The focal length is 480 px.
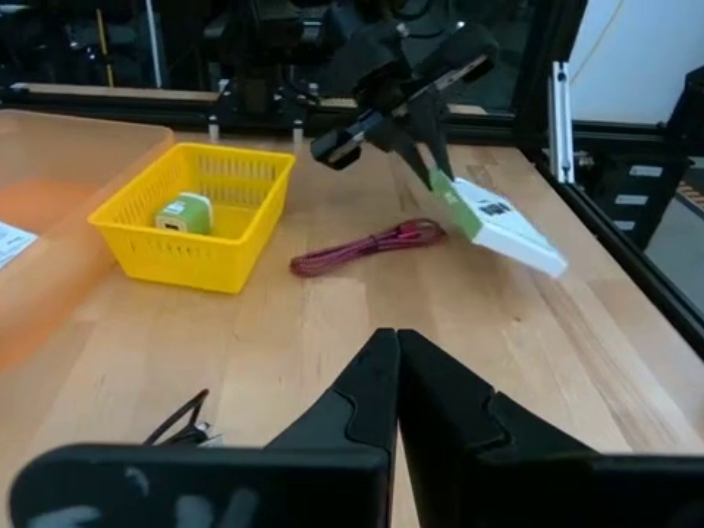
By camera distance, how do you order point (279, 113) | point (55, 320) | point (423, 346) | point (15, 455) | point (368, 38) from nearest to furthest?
point (423, 346)
point (15, 455)
point (55, 320)
point (368, 38)
point (279, 113)

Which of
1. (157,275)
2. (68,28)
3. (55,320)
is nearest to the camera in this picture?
(55,320)

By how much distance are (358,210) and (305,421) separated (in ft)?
1.349

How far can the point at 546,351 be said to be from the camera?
1.069 ft

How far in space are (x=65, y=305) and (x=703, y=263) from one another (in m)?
2.340

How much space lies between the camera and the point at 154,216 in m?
0.387

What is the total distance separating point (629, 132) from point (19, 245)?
0.732 m

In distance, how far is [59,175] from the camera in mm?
458

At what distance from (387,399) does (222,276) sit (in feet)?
0.914

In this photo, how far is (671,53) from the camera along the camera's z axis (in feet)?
8.203

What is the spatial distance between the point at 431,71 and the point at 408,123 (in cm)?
4.7

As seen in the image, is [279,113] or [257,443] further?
[279,113]

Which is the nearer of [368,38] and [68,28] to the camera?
[368,38]

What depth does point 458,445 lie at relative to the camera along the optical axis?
0.060m

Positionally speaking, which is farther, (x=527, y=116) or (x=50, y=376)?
(x=527, y=116)

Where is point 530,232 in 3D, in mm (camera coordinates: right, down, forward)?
(136, -24, 366)

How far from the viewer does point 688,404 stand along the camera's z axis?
29.7 centimetres

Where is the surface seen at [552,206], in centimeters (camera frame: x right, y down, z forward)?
(21.4, -6.2, 51.3)

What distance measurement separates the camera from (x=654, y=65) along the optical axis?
2530 mm

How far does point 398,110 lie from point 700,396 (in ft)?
1.014

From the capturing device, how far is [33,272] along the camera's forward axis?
270 mm

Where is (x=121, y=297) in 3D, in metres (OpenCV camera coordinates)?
(-0.165, 0.024, 0.334)

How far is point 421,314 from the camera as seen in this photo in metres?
0.347
